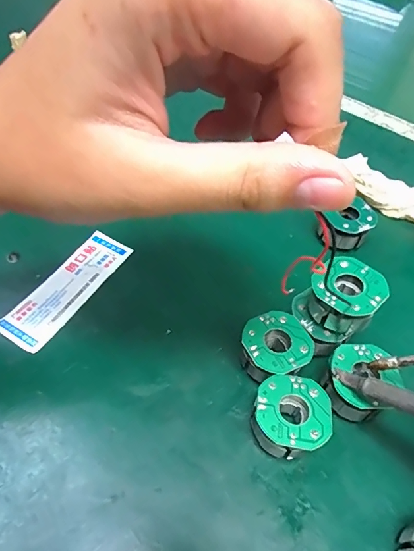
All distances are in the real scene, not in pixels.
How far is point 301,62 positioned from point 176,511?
0.156 metres

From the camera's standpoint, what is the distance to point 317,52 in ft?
0.293

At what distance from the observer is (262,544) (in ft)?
0.484

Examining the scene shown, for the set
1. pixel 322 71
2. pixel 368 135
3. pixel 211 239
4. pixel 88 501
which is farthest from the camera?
pixel 368 135

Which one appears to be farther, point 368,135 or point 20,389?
point 368,135

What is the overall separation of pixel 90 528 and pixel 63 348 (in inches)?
3.15

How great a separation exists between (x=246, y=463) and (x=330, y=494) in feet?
0.117

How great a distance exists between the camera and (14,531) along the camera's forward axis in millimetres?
142

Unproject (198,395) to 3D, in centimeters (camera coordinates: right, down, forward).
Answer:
(-0.5, 5.6, 18.3)

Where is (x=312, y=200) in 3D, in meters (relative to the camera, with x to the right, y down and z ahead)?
(0.025, -0.018, 0.097)

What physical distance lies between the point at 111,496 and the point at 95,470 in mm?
12

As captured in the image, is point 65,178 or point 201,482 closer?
point 65,178

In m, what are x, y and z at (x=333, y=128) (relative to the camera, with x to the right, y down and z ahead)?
(0.031, -0.036, 0.100)

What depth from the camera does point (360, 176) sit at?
0.890ft

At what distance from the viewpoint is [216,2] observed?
8.4cm

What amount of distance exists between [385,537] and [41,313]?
18.2 cm

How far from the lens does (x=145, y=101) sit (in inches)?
3.81

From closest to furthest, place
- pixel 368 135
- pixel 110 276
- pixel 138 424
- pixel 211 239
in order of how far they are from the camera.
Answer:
pixel 138 424
pixel 110 276
pixel 211 239
pixel 368 135

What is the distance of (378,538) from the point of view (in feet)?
0.497

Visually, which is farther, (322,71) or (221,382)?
(221,382)

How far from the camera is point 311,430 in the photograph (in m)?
0.155

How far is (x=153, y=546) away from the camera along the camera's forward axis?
14.4 centimetres

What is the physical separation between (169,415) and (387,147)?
0.275 meters
